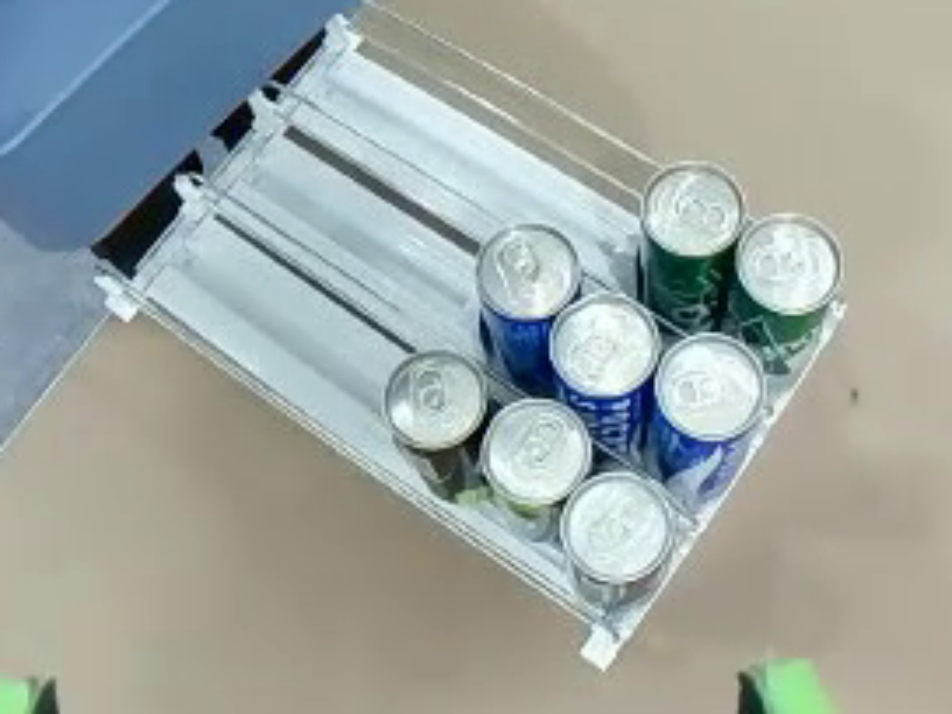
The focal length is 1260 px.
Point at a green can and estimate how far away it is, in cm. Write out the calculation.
Location: (785, 260)
Edge pixels: (736, 267), (823, 311)
Apparent size = sqrt((823 - 736)^2 + (311 - 267)^2) = 97 px
Physical size ≈ 4.7 cm
Depth = focal length * physical size / apparent size = 1260 * 4.7 / 97 = 61.1 cm
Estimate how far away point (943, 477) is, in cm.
67.3
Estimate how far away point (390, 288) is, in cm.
75.9
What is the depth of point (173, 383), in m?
0.764
